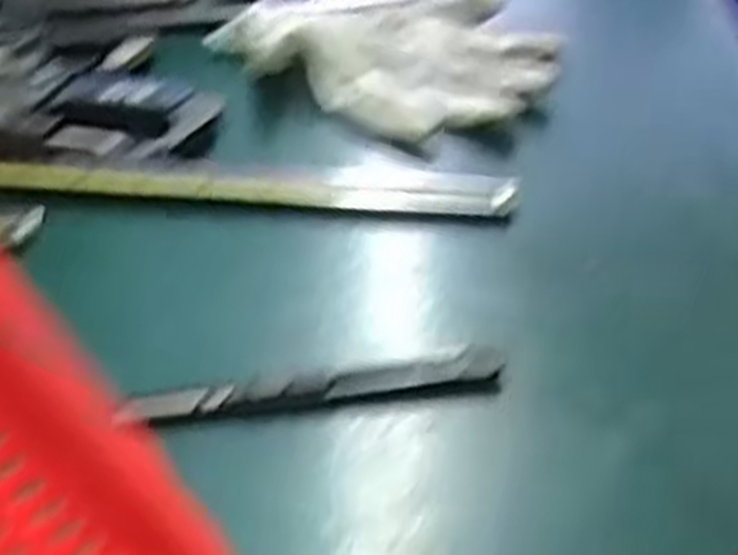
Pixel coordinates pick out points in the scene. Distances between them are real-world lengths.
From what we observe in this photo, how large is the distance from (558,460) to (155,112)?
23.3 cm

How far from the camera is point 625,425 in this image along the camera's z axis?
0.366 meters

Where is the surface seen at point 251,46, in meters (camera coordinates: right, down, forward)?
(-0.050, -0.099, 0.501)

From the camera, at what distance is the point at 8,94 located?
0.493 m

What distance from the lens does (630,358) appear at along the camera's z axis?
1.284 feet

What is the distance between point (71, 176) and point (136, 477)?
0.722 feet

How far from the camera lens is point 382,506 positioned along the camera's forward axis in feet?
1.143

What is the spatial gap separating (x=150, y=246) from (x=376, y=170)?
0.312 feet

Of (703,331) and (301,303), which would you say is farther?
(301,303)

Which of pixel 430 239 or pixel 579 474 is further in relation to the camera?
pixel 430 239

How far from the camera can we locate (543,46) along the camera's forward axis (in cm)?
50.8

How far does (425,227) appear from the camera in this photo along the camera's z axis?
1.454 feet

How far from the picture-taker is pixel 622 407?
37.2cm

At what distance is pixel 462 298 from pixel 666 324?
0.083 metres

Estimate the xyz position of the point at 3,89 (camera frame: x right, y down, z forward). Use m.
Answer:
(-0.153, -0.079, 0.493)

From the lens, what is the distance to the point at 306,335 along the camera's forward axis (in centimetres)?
47.9

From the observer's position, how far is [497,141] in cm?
47.5

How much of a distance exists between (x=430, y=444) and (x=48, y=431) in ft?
0.451

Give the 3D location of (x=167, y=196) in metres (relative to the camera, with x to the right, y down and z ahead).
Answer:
(-0.077, -0.031, 0.452)

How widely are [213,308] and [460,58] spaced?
15.1 centimetres

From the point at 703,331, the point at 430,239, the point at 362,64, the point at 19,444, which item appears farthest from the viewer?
the point at 362,64

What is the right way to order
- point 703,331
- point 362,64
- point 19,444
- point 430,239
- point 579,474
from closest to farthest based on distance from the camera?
point 19,444, point 579,474, point 703,331, point 430,239, point 362,64

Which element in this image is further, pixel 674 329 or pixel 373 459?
pixel 674 329
